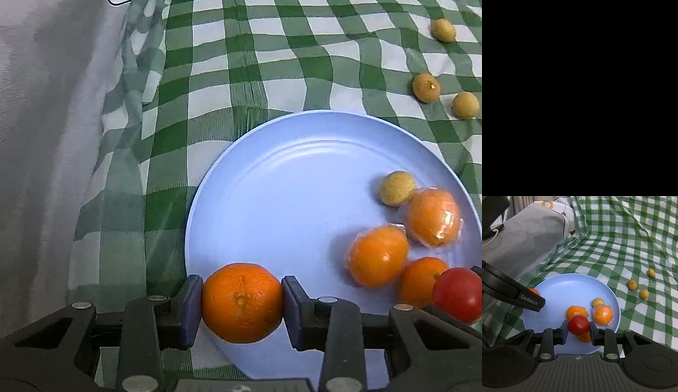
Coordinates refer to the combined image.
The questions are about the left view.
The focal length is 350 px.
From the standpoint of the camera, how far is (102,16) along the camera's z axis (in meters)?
0.33

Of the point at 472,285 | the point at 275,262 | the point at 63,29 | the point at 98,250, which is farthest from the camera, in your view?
the point at 63,29

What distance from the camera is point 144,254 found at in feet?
0.64

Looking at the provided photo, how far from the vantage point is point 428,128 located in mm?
269

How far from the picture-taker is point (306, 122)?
0.24 m

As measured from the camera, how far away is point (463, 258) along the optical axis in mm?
198

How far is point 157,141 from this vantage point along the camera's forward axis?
24.1cm

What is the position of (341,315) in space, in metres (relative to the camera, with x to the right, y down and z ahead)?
(0.028, 0.033, 0.090)

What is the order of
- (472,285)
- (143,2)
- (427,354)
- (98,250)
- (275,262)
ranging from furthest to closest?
1. (143,2)
2. (275,262)
3. (98,250)
4. (472,285)
5. (427,354)

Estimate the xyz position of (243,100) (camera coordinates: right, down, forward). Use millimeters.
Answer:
(2, -70, 248)

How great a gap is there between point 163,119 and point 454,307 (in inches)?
8.87

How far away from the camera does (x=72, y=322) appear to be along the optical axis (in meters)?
0.08

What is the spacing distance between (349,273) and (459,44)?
0.30 metres

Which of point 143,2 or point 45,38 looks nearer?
point 45,38

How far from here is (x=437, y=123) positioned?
27.0 centimetres

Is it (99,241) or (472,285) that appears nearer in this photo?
(472,285)

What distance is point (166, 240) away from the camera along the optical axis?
0.20 m

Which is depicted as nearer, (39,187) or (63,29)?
(39,187)

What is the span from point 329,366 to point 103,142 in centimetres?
23.0

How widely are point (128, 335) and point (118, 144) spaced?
0.18 metres

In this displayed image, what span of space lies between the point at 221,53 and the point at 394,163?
0.590 ft

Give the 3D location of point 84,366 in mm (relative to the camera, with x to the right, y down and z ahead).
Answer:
(-37, 40, 70)

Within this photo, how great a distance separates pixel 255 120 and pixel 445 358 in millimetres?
202
